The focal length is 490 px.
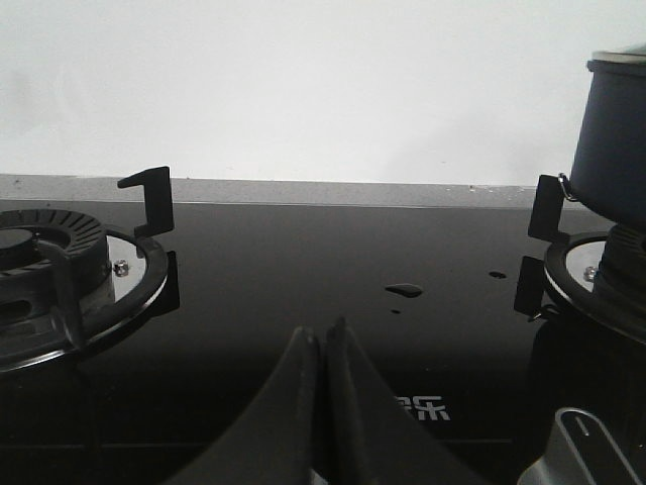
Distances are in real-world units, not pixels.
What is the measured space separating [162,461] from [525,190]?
1.607 feet

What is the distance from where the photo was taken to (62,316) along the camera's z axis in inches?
10.53

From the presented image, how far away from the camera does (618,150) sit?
27.8 cm

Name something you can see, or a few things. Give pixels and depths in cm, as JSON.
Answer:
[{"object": "pot", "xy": [615, 136], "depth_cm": 27.8}]

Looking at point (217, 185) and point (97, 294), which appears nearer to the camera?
point (97, 294)

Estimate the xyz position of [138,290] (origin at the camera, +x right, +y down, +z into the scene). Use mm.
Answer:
(-114, 43, 307)

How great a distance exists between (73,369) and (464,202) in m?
0.395

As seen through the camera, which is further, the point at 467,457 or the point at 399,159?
the point at 399,159

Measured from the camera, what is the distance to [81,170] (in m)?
0.551

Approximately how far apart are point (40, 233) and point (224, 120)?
10.18 inches

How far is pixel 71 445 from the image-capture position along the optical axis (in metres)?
0.204

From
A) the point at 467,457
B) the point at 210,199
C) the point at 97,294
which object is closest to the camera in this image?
the point at 467,457

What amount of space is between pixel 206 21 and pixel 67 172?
8.91 inches

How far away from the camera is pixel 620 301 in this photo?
1.007 feet

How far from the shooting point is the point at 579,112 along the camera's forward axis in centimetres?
55.9

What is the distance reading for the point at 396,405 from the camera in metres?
0.073

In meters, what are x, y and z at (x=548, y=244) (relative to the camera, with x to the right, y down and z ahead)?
(0.185, 0.020, 0.410)

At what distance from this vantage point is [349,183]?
57.1cm
